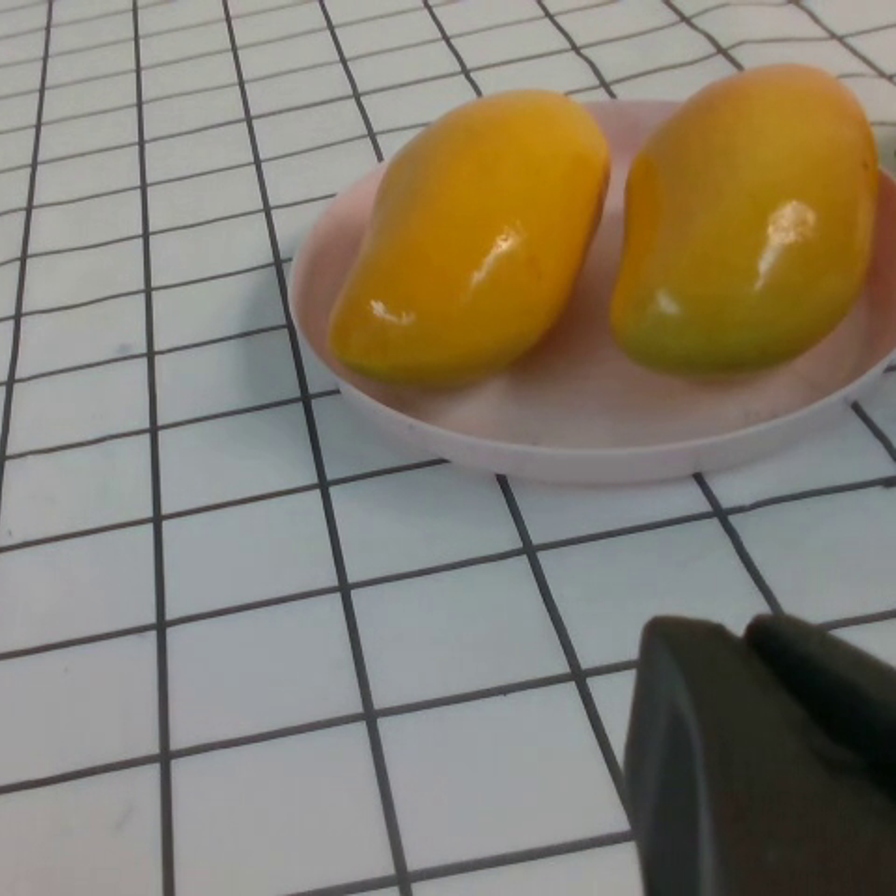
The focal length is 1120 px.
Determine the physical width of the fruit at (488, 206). 6.0 centimeters.
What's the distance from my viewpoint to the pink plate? 31.6 centimeters.
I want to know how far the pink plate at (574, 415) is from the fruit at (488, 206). 6.3 centimeters.
